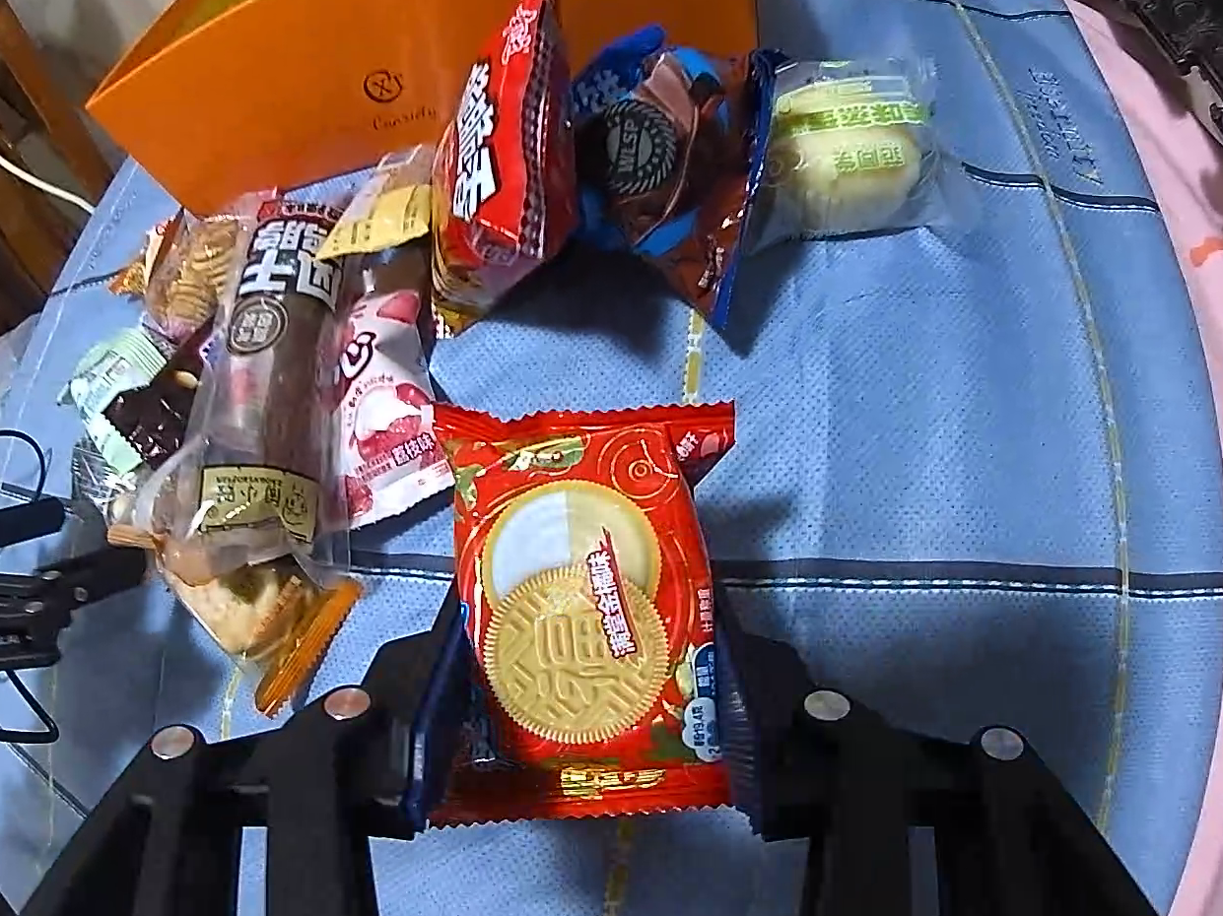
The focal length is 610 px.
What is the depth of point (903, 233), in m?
0.198
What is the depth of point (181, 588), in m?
0.187
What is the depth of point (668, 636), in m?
0.096
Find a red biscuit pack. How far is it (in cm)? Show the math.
Location: (584, 580)
Edge pixels: (467, 613), (713, 612)
Size in pixels = sqrt((713 - 467)**2 + (613 - 612)**2) = 246 px
Real size ~ 4.2 cm
Depth = focal length * real size / size in pixels = 610 * 4.2 / 246 = 10.4 cm
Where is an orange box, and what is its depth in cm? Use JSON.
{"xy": [332, 33], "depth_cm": 19.8}
